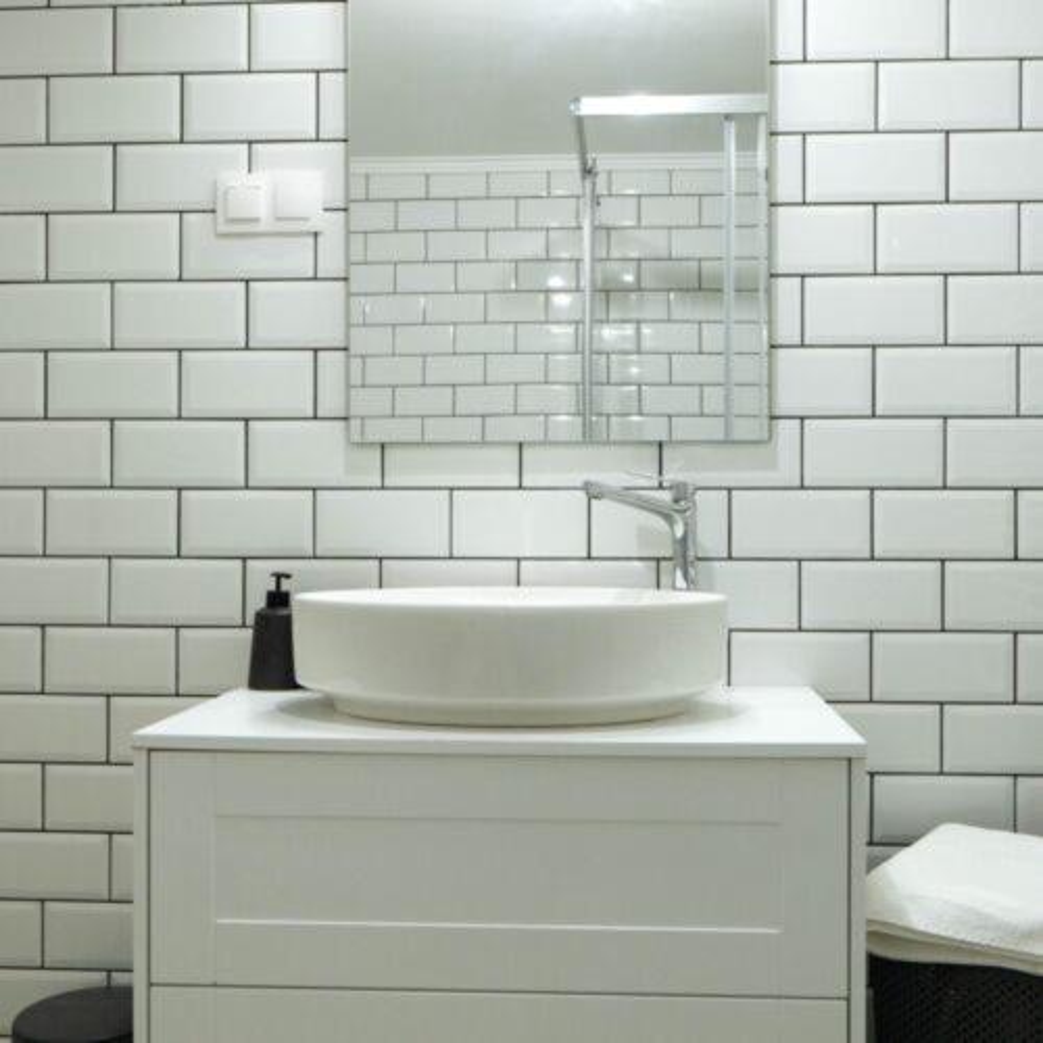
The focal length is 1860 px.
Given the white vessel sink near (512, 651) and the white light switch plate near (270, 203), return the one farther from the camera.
The white light switch plate

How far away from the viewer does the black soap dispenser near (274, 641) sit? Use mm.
2535 millimeters

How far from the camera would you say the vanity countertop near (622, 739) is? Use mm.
2184 millimeters

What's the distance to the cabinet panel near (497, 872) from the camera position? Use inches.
85.8 inches

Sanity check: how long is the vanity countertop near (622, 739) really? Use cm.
86.1 centimeters

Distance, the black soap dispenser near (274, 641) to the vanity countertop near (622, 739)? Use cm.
58.3 centimeters

